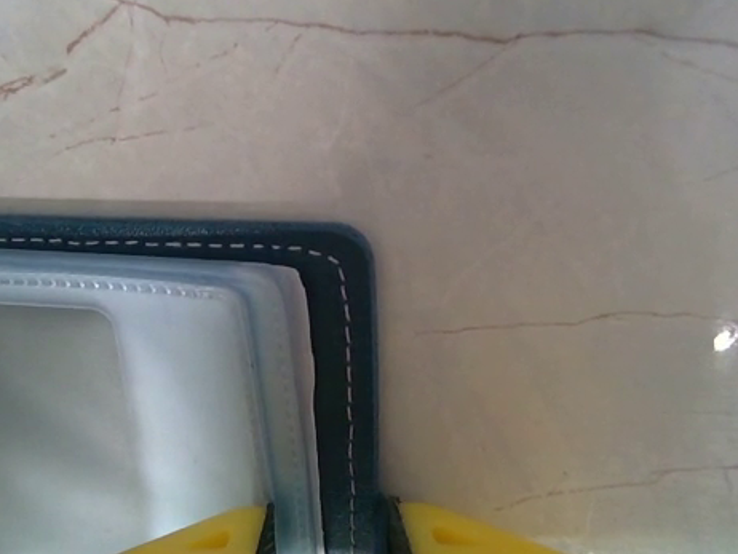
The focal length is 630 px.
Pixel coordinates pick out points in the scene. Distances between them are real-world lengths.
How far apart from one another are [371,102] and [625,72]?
2.6 centimetres

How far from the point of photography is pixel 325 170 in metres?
0.076

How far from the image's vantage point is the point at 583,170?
2.78 inches

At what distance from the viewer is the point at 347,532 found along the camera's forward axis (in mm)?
91

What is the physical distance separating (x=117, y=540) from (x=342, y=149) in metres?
0.075

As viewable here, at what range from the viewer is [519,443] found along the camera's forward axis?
0.085 meters

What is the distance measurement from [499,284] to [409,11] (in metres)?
0.033

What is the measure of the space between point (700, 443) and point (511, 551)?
27mm

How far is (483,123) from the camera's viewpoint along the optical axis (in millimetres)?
71

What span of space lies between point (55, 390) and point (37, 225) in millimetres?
26

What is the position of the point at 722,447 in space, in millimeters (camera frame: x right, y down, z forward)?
(43, 21, 79)

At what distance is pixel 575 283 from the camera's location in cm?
7.5

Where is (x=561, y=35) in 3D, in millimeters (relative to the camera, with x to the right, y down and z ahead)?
(19, -24, 66)

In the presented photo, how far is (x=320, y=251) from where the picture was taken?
0.078 m

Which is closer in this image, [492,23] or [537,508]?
[492,23]

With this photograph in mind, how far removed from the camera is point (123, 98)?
7.8 cm

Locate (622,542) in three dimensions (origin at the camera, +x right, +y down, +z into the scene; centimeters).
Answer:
(3.5, 3.7, 8.8)

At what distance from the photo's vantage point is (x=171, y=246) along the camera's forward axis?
0.082 m

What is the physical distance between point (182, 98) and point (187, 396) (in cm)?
4.1

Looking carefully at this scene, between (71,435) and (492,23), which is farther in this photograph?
(71,435)

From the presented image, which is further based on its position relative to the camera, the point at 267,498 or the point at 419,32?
the point at 267,498
